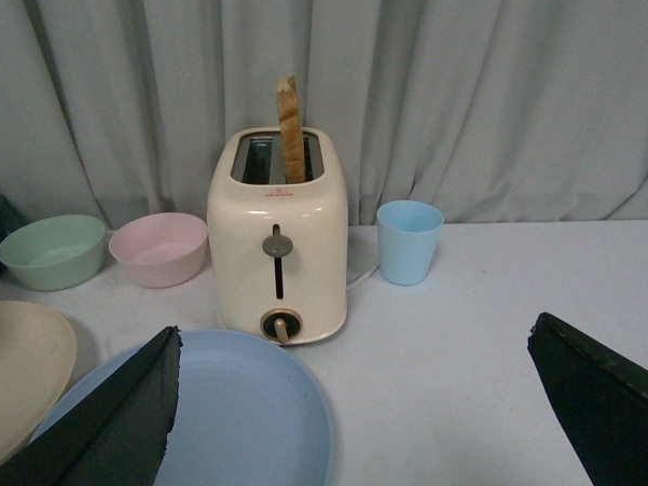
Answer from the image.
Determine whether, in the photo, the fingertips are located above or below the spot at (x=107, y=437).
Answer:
above
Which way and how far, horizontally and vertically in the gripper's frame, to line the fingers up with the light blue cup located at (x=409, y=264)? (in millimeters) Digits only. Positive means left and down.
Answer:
-114, 213
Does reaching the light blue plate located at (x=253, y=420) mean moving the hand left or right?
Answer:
left
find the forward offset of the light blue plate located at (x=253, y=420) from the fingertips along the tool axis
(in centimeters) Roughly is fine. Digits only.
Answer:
16
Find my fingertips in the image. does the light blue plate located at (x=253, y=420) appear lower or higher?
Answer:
lower
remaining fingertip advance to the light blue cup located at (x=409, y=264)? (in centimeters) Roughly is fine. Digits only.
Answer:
34
